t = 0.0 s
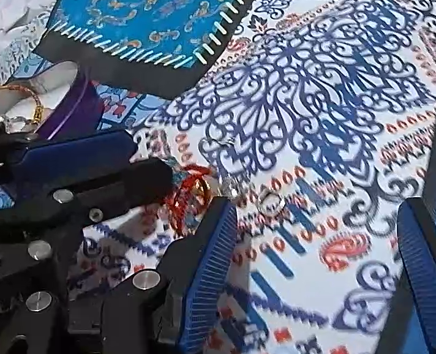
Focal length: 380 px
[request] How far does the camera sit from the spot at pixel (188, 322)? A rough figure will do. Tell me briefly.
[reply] Roughly 3 inches from the viewpoint.
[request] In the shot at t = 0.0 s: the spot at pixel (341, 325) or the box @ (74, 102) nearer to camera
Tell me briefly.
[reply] The nearer one is the spot at pixel (341, 325).
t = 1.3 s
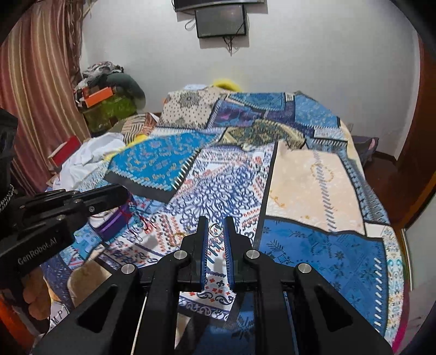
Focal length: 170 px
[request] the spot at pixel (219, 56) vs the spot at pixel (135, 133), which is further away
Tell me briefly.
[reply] The spot at pixel (219, 56) lies farther out.
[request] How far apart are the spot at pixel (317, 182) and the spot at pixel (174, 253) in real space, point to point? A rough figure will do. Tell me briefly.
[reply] Straight line: 11 inches.
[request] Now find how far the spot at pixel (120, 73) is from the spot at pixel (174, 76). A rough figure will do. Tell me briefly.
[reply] I get 22 inches.
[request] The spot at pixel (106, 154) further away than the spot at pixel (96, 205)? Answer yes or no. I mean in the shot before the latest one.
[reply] Yes.
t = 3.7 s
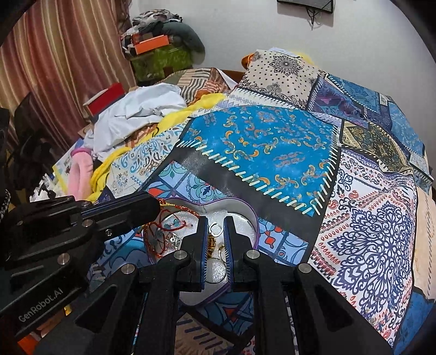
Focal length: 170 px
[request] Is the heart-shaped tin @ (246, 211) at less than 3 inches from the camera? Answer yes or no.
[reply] No.
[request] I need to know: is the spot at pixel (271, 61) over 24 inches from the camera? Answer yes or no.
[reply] No.
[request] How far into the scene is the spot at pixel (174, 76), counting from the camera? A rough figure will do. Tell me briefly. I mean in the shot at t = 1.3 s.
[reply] Depth: 53 inches.
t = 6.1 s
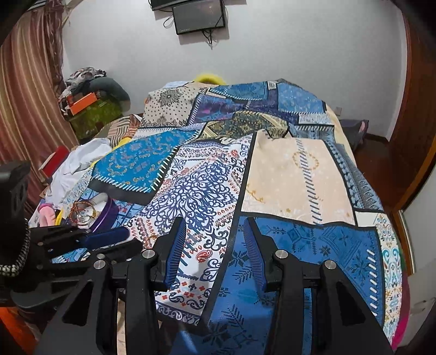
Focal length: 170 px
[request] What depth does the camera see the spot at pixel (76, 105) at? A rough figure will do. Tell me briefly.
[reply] That's 40 inches.
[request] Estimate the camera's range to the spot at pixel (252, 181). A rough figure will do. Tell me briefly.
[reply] The depth is 9 inches.
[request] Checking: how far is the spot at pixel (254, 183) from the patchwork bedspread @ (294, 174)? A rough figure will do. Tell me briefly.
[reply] 3 inches
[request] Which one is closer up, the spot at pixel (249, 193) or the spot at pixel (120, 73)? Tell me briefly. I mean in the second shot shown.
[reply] The spot at pixel (249, 193) is nearer.
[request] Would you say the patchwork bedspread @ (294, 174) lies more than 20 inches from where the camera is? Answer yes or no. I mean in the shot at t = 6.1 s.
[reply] No.
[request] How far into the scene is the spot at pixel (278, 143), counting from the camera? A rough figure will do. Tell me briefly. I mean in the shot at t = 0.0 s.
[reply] I'd estimate 6 inches.
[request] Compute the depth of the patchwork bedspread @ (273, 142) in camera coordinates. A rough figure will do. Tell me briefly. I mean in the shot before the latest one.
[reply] The patchwork bedspread @ (273, 142) sits about 9 inches away.
